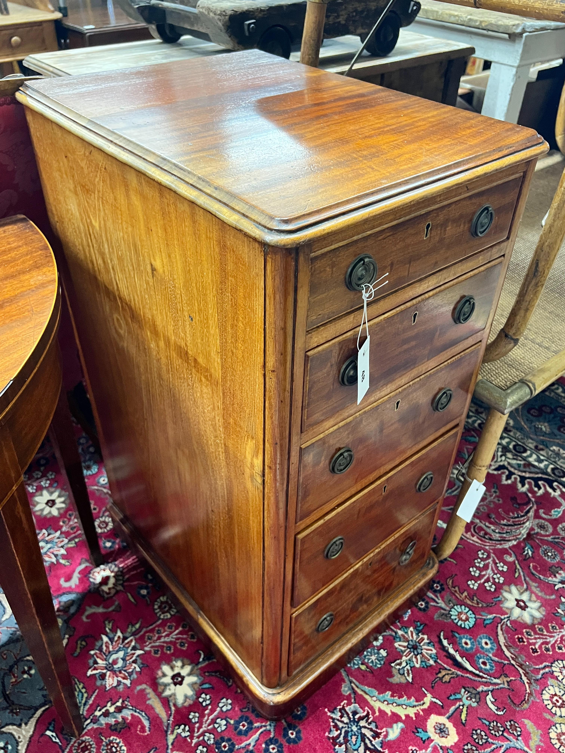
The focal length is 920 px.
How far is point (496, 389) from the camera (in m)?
1.255
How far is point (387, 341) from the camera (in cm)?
97.2
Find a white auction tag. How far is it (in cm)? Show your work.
Position in the image: (366, 344)
Opposite edges: (359, 403), (383, 275)
Span in pixels = √((383 - 359)² + (403 - 275)²) = 130 px
Actual span ≈ 13.3 cm
Distance = focal length × actual span / span in pixels = 920 × 13.3 / 130 = 94.1 cm
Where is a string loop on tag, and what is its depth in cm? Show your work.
Position in the image: (369, 297)
Opposite edges: (357, 349), (385, 272)
Span in pixels = √((385 - 357)² + (349 - 272)²) = 82 px
Actual span ≈ 8.1 cm
Distance = focal length × actual span / span in pixels = 920 × 8.1 / 82 = 90.9 cm
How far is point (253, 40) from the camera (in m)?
1.366
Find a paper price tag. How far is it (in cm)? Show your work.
Position in the image: (363, 370)
Opposite edges: (358, 404), (367, 336)
Span in pixels = √((367 - 358)² + (404 - 336)²) = 69 px
Actual span ≈ 7.1 cm
Distance = focal length × actual span / span in pixels = 920 × 7.1 / 69 = 94.7 cm
